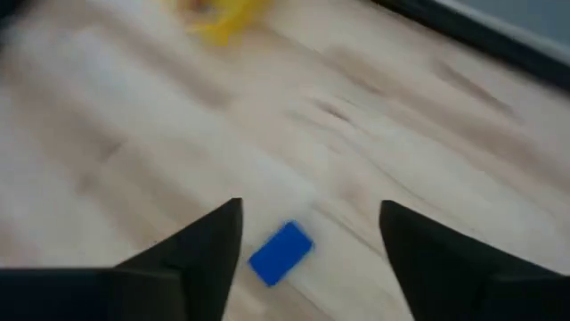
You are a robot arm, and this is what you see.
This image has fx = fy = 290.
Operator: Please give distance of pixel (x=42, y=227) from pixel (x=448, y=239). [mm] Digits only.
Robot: 443
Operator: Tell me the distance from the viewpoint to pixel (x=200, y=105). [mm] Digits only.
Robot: 361
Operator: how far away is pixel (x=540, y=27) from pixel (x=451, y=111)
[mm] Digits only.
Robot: 148
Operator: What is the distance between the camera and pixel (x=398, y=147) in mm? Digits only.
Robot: 313
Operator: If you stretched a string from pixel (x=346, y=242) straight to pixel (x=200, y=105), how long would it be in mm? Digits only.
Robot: 237
